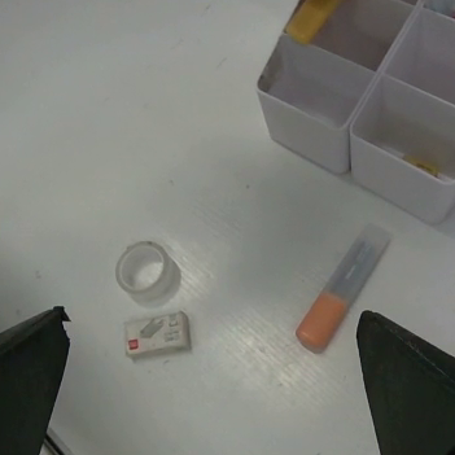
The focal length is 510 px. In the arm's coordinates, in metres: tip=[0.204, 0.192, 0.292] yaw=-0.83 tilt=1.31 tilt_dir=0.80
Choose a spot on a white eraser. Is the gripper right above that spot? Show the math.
White eraser: pixel (158, 333)
Spot straight below the gripper: (302, 427)
Error right in the image ~ -0.115 m
Error up in the image ~ 0.077 m
Image right, in the arm's axes = (cos(yaw), sin(yaw)) = (cos(-0.83), sin(-0.83)) = (0.675, -0.738)
Image up, in the arm's axes = (-sin(yaw), cos(yaw)) = (0.738, 0.675)
Move = error right * image right + error up * image up = -0.115 * (0.675, -0.738) + 0.077 * (0.738, 0.675) = (-0.021, 0.137) m
Goal = tip + move = (0.204, 0.192) + (-0.021, 0.137) = (0.183, 0.329) m
Distance to move = sqrt((-0.021)**2 + 0.137**2) = 0.139 m
Lined up (within 0.02 m)? 0.139 >= 0.02, so no
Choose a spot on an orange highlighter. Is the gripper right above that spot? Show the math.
Orange highlighter: pixel (340, 293)
Spot straight below the gripper: (302, 427)
Error right in the image ~ 0.038 m
Error up in the image ~ 0.104 m
Image right, in the arm's axes = (cos(yaw), sin(yaw)) = (cos(-0.83), sin(-0.83)) = (0.675, -0.738)
Image up, in the arm's axes = (-sin(yaw), cos(yaw)) = (0.738, 0.675)
Move = error right * image right + error up * image up = 0.038 * (0.675, -0.738) + 0.104 * (0.738, 0.675) = (0.102, 0.042) m
Goal = tip + move = (0.204, 0.192) + (0.102, 0.042) = (0.306, 0.234) m
Distance to move = sqrt(0.102**2 + 0.042**2) = 0.110 m
Lined up (within 0.02 m)? 0.110 >= 0.02, so no
